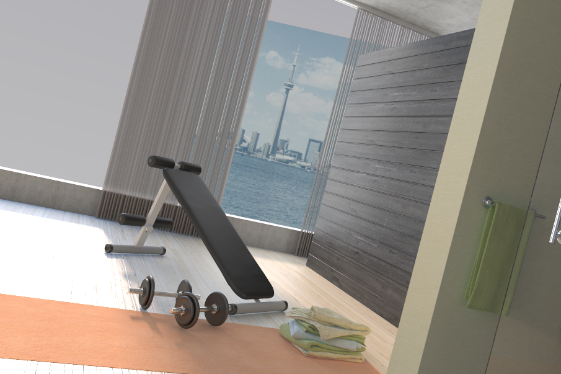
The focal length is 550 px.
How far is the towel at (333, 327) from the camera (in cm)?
298.3
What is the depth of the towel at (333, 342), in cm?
296.6
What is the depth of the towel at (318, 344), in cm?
294.3
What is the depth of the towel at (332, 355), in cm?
294.4
